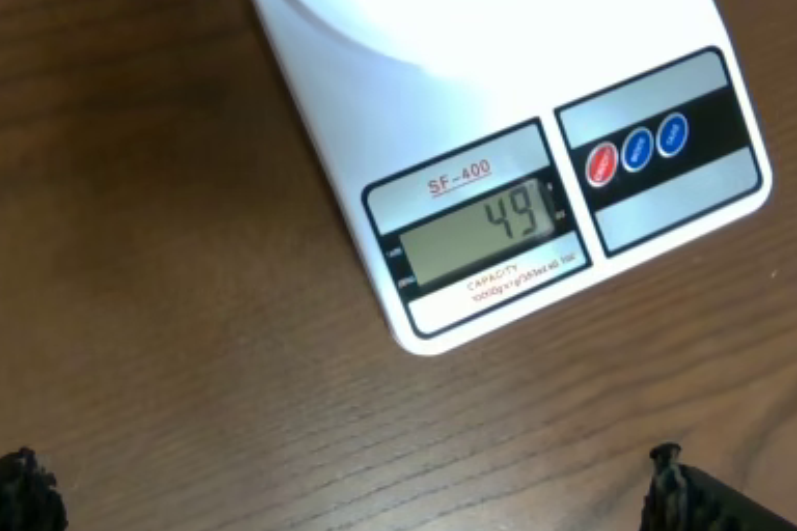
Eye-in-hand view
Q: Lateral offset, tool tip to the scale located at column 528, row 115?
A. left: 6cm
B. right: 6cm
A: B
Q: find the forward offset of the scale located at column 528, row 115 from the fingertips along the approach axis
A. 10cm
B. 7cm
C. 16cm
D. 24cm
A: C
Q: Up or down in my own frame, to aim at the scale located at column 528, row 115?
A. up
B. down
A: A
